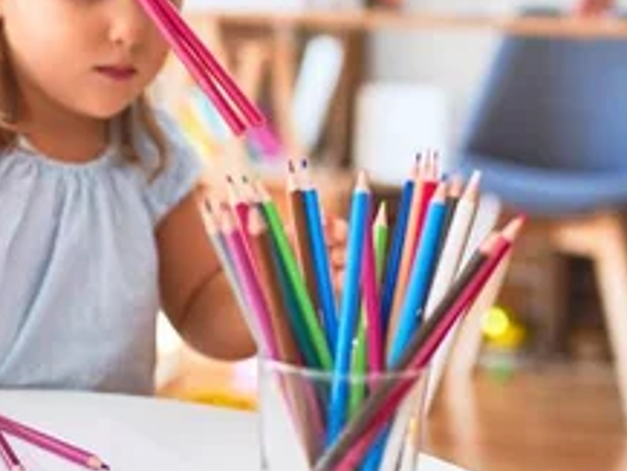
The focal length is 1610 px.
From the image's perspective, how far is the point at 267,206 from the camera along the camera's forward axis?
2.14ft

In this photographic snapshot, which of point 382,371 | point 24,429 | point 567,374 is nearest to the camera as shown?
point 382,371

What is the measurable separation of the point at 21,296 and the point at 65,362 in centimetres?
6

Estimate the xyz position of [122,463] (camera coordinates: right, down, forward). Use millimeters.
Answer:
(-94, 112, 794)

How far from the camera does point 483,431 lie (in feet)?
9.68

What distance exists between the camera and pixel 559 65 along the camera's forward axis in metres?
3.15

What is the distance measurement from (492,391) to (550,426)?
31 centimetres

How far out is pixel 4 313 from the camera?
111 centimetres

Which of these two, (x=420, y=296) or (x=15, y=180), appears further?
(x=15, y=180)

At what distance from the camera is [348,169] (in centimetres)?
401

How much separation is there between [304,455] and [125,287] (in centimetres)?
51

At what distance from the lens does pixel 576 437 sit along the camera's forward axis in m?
2.98

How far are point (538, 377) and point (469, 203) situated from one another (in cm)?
294

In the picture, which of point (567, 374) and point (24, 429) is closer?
point (24, 429)

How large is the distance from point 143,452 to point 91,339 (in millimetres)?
303

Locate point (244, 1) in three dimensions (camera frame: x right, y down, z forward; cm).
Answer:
(-13, -43, 297)

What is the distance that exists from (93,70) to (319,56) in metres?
2.81

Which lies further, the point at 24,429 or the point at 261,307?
the point at 24,429

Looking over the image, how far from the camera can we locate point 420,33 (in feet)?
13.4

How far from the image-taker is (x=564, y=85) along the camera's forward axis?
10.3ft

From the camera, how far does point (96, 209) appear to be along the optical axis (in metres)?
1.15

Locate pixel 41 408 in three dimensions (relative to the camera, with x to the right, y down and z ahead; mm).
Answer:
(-151, 97, 895)

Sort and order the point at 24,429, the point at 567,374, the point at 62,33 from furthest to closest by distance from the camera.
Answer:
the point at 567,374 > the point at 62,33 > the point at 24,429
